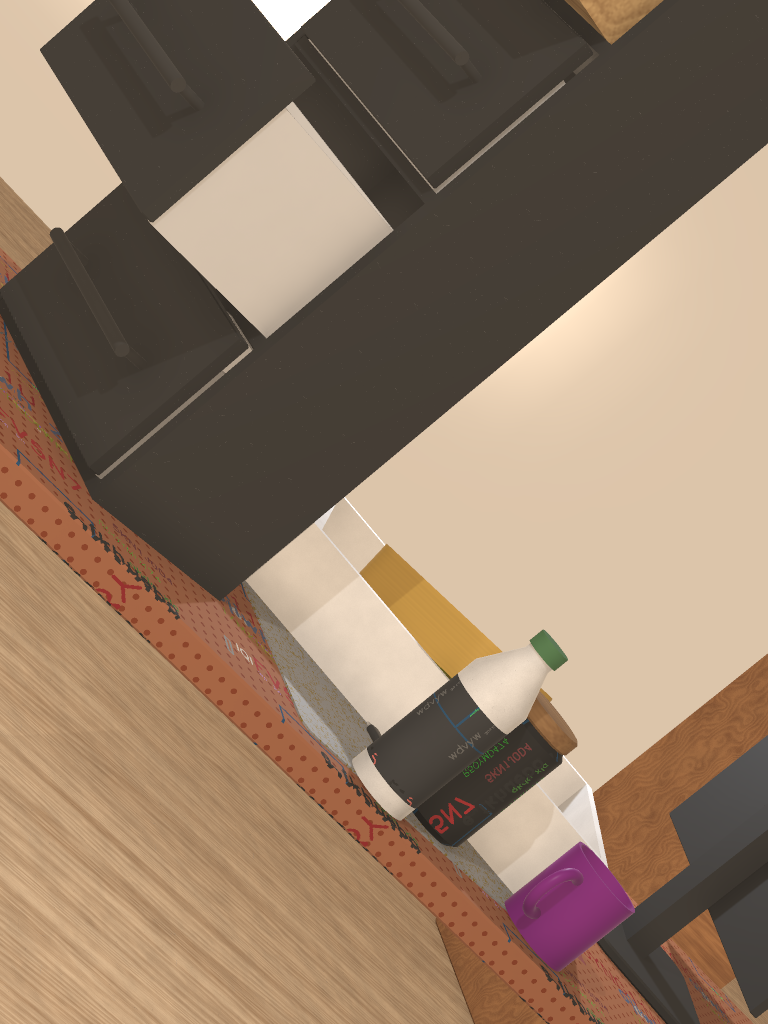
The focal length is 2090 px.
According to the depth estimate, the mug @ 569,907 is 166 cm from the camera.
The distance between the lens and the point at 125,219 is 161 cm.
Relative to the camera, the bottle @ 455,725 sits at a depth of 156 cm.
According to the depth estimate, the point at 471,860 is 171 cm from the camera.
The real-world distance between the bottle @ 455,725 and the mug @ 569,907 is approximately 21 cm.
